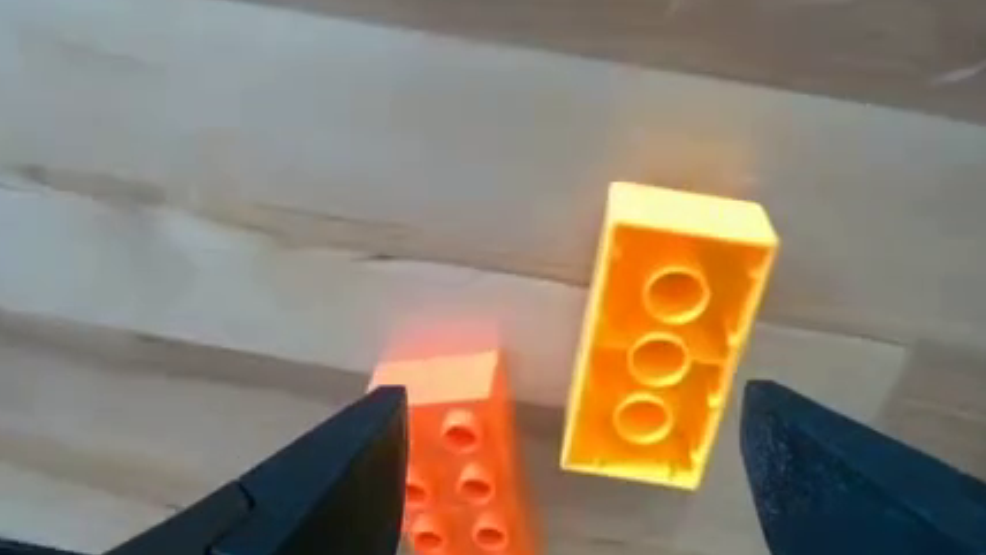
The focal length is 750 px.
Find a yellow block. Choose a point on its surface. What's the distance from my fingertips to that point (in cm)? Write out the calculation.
Where the fingertips would meet: pixel (584, 411), depth ≈ 10.9 cm
Yellow block: pixel (664, 337), depth ≈ 15.1 cm
Ahead = object depth − fingertip depth = 15.1 − 10.9 = 4.2 cm
Right of the fingertips ≈ 2.0 cm
Down from the fingertips ≈ -0.8 cm
Straight-line distance = √(ahead² + right² + down²) = √(4.2² + 2.0² + (-0.8)²) = 4.7 cm
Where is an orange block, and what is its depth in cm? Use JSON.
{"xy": [448, 473], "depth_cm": 18.0}
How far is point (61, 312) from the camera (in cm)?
20.2
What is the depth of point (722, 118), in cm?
15.9
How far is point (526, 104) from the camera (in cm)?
16.2
